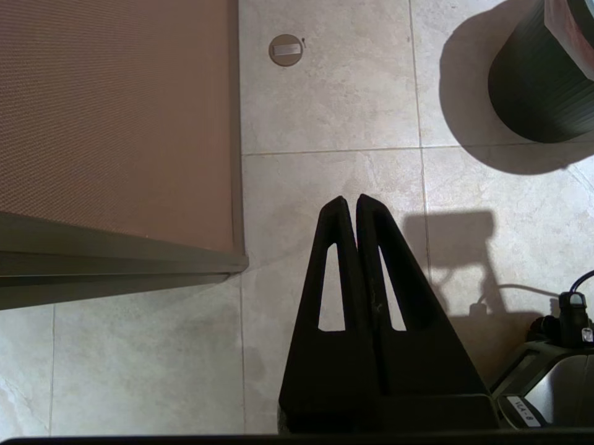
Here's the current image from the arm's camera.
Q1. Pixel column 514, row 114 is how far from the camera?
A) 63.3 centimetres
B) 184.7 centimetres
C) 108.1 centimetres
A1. A) 63.3 centimetres

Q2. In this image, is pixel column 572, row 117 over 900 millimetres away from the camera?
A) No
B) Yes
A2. A) No

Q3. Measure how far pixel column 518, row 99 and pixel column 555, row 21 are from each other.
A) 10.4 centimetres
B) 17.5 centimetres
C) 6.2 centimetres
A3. B) 17.5 centimetres

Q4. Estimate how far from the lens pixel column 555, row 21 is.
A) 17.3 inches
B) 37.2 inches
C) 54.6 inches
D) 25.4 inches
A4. A) 17.3 inches

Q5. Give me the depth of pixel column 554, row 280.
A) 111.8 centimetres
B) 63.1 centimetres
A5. B) 63.1 centimetres

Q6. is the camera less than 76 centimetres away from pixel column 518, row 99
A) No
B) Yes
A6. B) Yes

